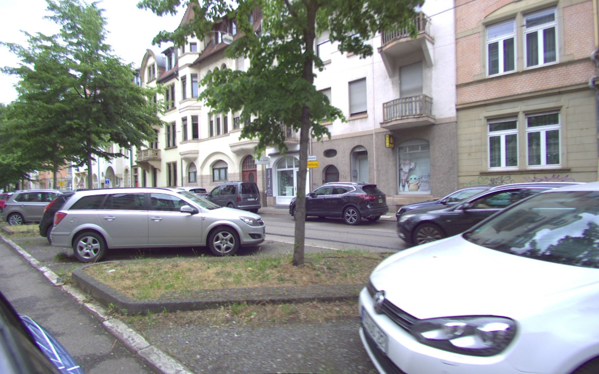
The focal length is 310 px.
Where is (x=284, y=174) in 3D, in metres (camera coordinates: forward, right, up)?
(21.89, -0.75, 0.81)

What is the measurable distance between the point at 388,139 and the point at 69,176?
2339 inches

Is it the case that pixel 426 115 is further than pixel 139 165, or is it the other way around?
pixel 139 165

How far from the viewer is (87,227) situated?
20.5ft

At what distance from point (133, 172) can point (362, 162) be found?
3017cm

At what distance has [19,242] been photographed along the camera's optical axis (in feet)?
28.7

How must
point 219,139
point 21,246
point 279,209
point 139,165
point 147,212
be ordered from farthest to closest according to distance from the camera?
1. point 139,165
2. point 219,139
3. point 279,209
4. point 21,246
5. point 147,212

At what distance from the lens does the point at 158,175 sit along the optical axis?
32.5 metres

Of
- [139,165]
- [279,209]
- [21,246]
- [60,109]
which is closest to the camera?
[21,246]

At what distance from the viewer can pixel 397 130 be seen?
1474 cm

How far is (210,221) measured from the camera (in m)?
6.39

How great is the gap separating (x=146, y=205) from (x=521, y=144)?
1294 cm

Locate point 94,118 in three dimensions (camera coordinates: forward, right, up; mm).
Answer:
(11371, -7304, 2408)

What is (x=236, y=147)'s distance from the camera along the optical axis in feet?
73.1

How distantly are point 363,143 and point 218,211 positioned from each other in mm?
11290

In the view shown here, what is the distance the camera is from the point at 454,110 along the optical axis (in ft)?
42.9

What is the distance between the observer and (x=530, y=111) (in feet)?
38.2

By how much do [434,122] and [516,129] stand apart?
3001 mm

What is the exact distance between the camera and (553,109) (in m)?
11.3

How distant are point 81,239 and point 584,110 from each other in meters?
15.2

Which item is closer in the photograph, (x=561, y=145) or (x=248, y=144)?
(x=561, y=145)

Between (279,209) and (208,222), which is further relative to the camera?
(279,209)

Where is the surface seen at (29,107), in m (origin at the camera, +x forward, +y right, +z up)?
(9.86, -8.40, 2.42)
